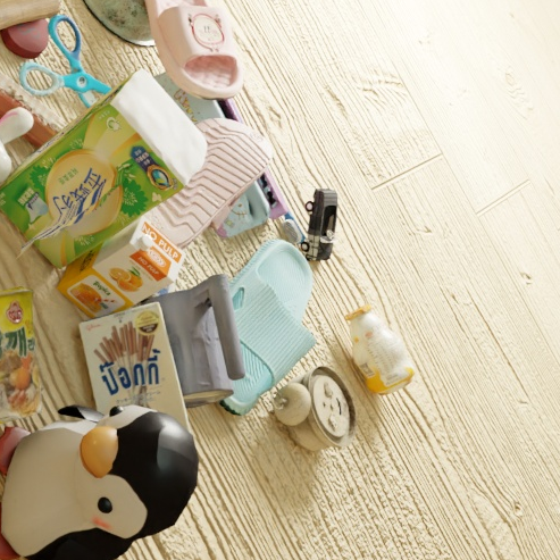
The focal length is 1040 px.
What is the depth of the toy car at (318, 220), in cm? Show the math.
Edges: (324, 188), (315, 261)
Real span ≈ 9.2 cm
Apparent span = sqrt((324 - 315)^2 + (261 - 188)^2) = 74 px
Distance from the camera = focal length * real span / apparent span = 1040 * 9.2 / 74 = 129.3 cm
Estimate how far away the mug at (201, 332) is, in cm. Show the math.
Edges: (181, 290), (221, 399)
Real span ≈ 11.6 cm
Apparent span = sqrt((221 - 181)^2 + (399 - 290)^2) = 116 px
Distance from the camera = focal length * real span / apparent span = 1040 * 11.6 / 116 = 104.0 cm
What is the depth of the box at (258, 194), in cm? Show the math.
Edges: (162, 73), (226, 238)
Real span ≈ 21.2 cm
Apparent span = sqrt((226 - 162)^2 + (238 - 73)^2) = 177 px
Distance from the camera = focal length * real span / apparent span = 1040 * 21.2 / 177 = 124.6 cm
